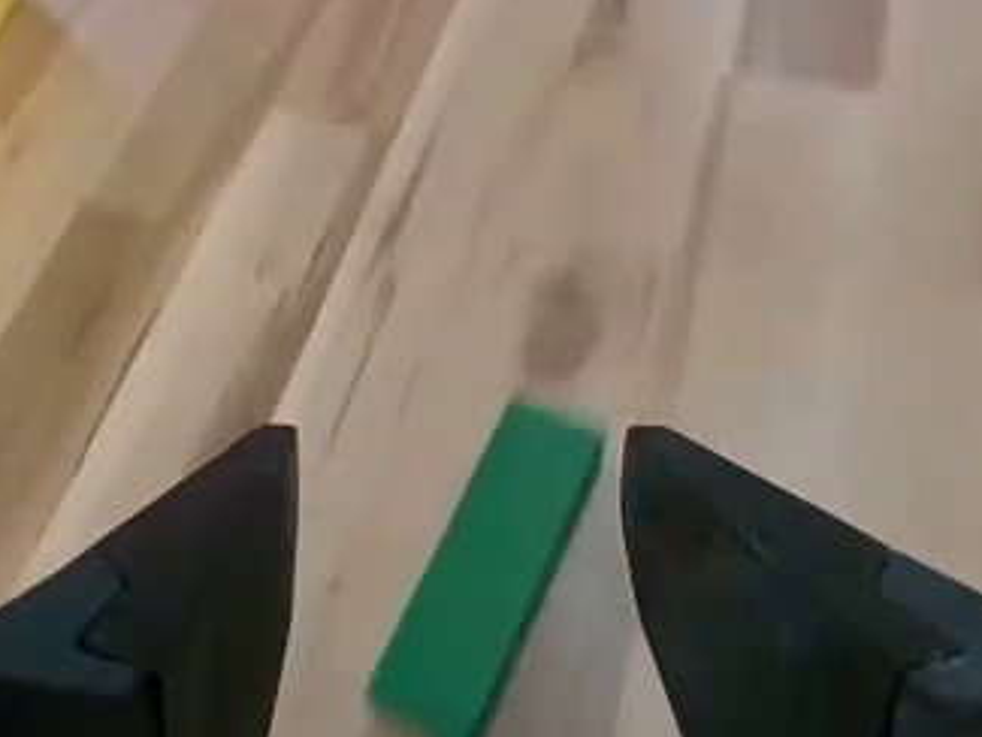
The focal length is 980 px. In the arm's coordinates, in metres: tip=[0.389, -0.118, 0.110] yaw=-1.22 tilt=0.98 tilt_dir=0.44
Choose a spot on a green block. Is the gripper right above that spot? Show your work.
Green block: at (439, 684)
Going straight down, the gripper lands at: (507, 726)
Offset right in the picture ≈ -0.013 m
Offset up in the picture ≈ 0.006 m
Picture right, in the arm's axes = (cos(yaw), sin(yaw)) = (cos(-1.22), sin(-1.22)) = (0.344, -0.939)
Picture up, in the arm's axes = (-sin(yaw), cos(yaw)) = (0.939, 0.344)
Move = offset right × picture right + offset up × picture up = -0.013 × (0.344, -0.939) + 0.006 × (0.939, 0.344) = (0.001, 0.014) m
Target = tip + move = (0.389, -0.118) + (0.001, 0.014) = (0.390, -0.104) m
Distance to move = √(0.001² + 0.014²) = 0.014 m
Lined up (within 0.02 m)? 0.014 < 0.02, so yes
